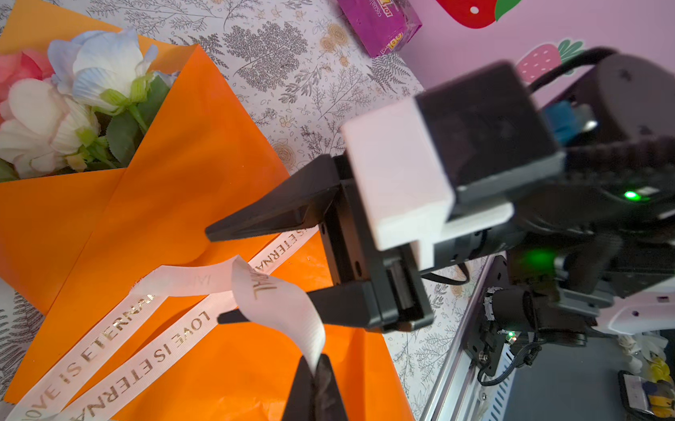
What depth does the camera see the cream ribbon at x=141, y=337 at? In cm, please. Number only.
21.3
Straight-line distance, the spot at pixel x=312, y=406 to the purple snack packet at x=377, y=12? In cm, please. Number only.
56.2
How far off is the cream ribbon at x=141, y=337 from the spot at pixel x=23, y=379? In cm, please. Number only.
7.4
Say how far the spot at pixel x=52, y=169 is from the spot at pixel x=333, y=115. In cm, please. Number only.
34.7
